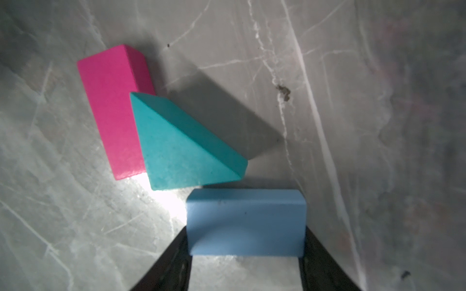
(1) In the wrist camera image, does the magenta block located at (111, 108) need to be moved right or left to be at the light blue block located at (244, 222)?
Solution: Right
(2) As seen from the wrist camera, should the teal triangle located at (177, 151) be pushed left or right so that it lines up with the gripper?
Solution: Right
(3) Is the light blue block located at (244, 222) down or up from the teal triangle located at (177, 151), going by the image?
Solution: Down
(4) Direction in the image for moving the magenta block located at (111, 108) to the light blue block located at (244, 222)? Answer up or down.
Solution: Down
